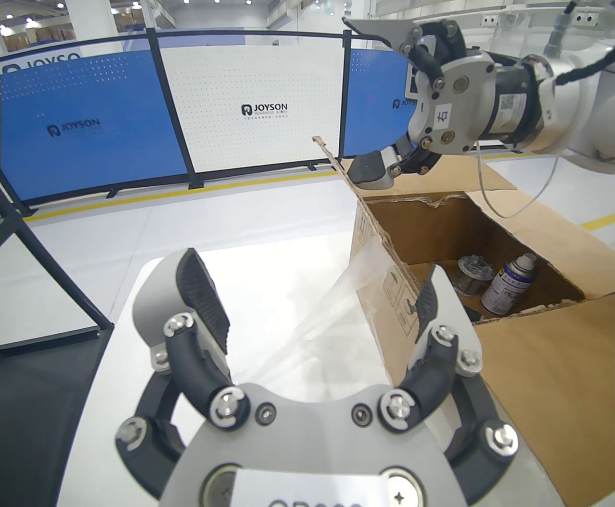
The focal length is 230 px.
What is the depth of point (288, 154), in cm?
226.7
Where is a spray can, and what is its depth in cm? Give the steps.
Pixel: (509, 284)
Edge pixels: (498, 273), (524, 292)
Apparent size = sqrt((524 - 498)^2 + (292 - 273)^2) = 32 px
Physical size ≈ 4.4 cm
Distance from the camera = focal length * physical size / apparent size = 230 * 4.4 / 32 = 31.6 cm
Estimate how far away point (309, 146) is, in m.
2.291
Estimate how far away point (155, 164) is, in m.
1.922
